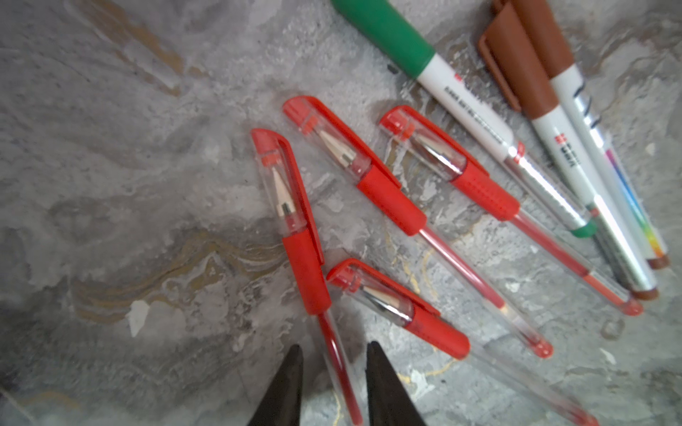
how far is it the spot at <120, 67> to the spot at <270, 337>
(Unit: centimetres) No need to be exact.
11 cm
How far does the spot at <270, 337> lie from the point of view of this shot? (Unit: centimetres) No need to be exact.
10 cm
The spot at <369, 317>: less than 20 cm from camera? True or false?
true
